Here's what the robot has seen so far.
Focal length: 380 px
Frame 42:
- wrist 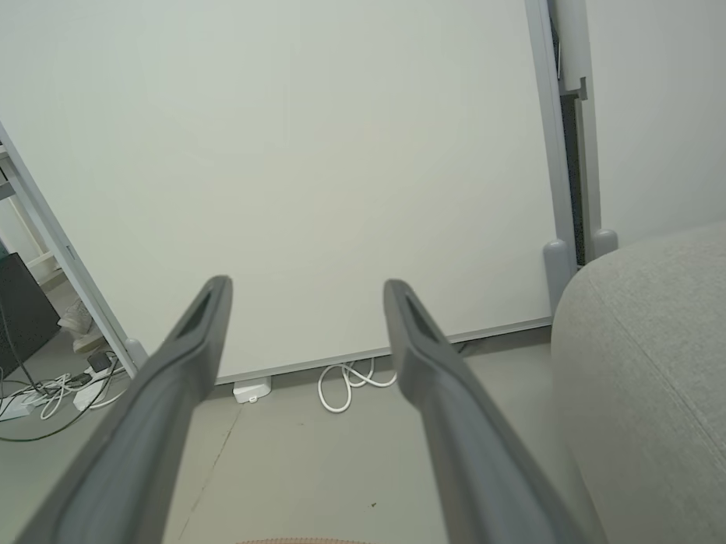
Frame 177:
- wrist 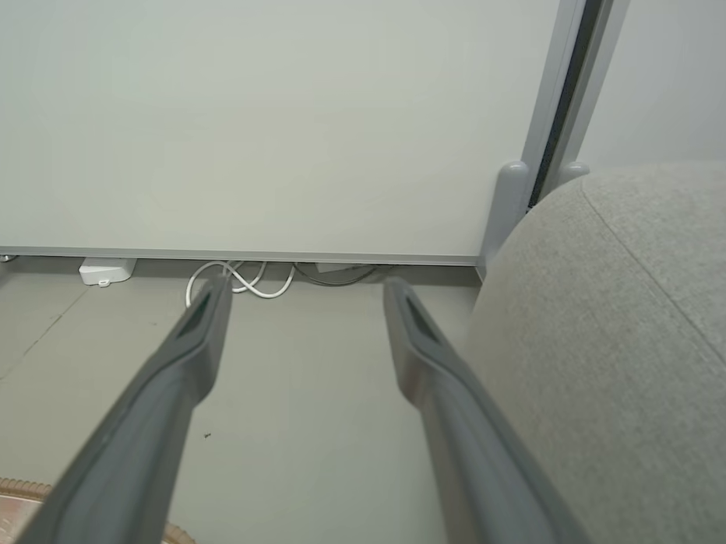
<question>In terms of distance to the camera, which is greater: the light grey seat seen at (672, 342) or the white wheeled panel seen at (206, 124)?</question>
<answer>the white wheeled panel</answer>
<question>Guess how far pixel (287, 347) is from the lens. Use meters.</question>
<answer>0.592m</answer>
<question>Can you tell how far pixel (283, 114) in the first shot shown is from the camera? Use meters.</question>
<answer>0.647m</answer>
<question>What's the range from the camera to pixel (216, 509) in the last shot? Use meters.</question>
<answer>0.399m</answer>
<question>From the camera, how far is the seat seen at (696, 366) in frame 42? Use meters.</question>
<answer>0.299m</answer>
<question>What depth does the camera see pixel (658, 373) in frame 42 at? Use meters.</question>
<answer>0.318m</answer>
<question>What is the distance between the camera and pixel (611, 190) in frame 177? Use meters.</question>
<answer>0.272m</answer>
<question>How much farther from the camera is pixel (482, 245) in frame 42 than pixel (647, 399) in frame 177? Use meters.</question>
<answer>0.581m</answer>
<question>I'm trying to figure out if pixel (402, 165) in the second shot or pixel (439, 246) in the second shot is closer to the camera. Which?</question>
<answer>pixel (402, 165) in the second shot</answer>
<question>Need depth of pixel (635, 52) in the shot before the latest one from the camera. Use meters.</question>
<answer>0.599m</answer>
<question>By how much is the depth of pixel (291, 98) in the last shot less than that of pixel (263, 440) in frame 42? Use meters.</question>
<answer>0.306m</answer>
